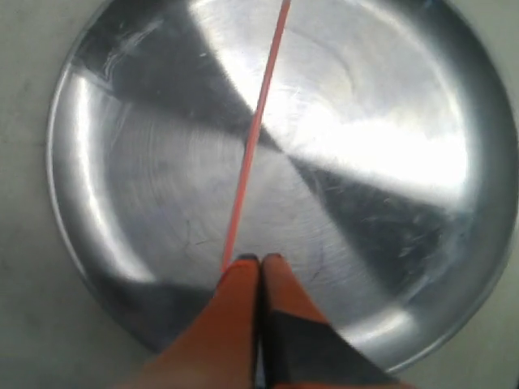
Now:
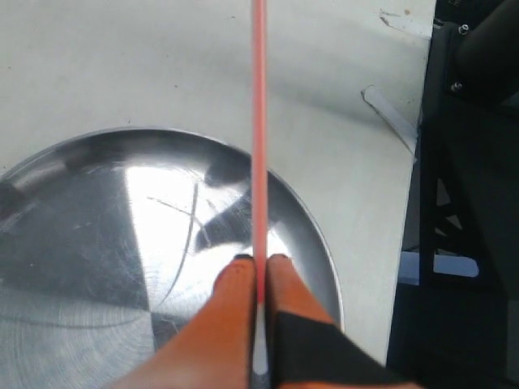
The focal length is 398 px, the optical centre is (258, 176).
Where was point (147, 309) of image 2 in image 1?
[280, 152]
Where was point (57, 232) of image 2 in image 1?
[182, 57]
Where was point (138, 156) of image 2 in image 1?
out of view
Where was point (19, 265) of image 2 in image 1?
[146, 92]
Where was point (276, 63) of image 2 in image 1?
out of view
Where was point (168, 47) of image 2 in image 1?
out of view
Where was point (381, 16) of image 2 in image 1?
out of view
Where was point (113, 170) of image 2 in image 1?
out of view
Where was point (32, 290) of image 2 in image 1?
[162, 119]
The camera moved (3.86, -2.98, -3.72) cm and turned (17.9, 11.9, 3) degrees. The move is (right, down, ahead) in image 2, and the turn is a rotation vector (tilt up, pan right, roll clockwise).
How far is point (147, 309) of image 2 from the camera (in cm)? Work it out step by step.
In image 1: (280, 152)
Lens distortion: small
With the camera's turn undone = (280, 152) rotated by (-17.9, -11.9, -3) degrees = (198, 280)
Parallax in x = 198 − 147 = 51 px
Pixels from centre = 198 − 258 = -60 px
Depth = (focal length × move right − pixels from centre × move ahead) ÷ parallax = (398 × 3.86 − (-60) × (-3.72)) ÷ 51 = (1536.28 − 223.2) ÷ 51 = 1313.08 ÷ 51 = 25.7 cm
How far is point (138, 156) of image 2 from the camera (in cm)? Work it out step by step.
In image 1: out of view, so can't triangulate
Depth by eye ≈ 29.7 cm
